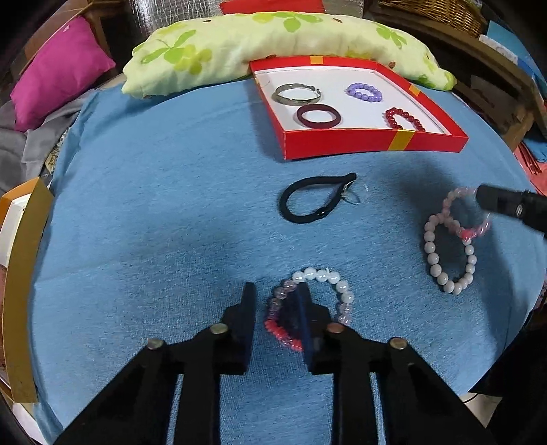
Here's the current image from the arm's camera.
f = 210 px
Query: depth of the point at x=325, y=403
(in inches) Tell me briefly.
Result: 3.8 in or so.
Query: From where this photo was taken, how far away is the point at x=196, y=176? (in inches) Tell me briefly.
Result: Somewhere near 7.1 in.
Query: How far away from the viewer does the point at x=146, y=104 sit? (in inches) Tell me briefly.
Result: About 11.8 in.
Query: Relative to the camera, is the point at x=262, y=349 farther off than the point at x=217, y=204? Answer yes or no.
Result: No.
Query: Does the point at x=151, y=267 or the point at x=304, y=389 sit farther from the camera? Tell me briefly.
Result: Looks like the point at x=151, y=267.
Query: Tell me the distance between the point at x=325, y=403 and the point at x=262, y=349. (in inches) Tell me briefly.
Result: Approximately 2.2 in.
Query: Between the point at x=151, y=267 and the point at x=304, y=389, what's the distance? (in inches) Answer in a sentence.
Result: That's roughly 5.4 in.
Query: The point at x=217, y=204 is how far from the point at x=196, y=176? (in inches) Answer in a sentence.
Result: I'd say 1.8 in.
